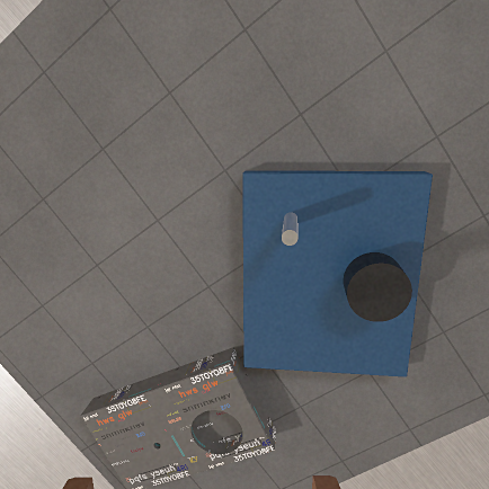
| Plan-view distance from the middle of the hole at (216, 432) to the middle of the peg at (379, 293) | 4.7 in |
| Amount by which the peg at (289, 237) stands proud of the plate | 1.4 in |
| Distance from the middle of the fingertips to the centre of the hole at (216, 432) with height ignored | 2.4 in |
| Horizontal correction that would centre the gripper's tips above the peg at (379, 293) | 2.8 in |
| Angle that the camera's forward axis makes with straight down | 17° |
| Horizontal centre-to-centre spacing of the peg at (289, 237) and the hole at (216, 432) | 5.0 in |
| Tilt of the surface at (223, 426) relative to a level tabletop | 0° |
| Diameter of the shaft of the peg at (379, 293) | 1.1 in |
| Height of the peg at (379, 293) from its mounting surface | 0.7 in |
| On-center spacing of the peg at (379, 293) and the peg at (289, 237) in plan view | 2.0 in |
